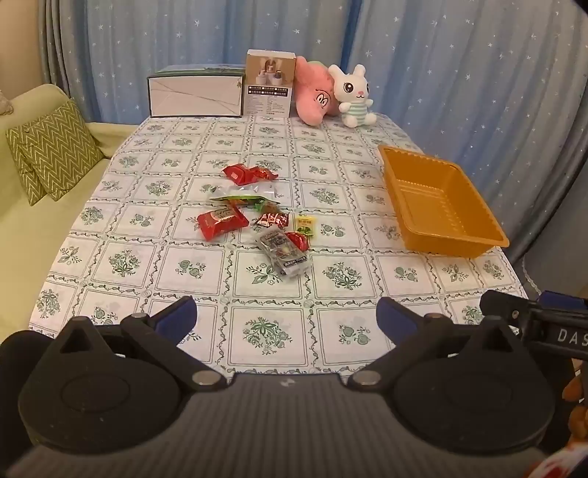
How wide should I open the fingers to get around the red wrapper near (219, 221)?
3.5 centimeters
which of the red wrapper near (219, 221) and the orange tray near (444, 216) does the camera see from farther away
The orange tray
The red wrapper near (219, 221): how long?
6.4 centimeters
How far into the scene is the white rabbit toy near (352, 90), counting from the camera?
67.1 centimeters
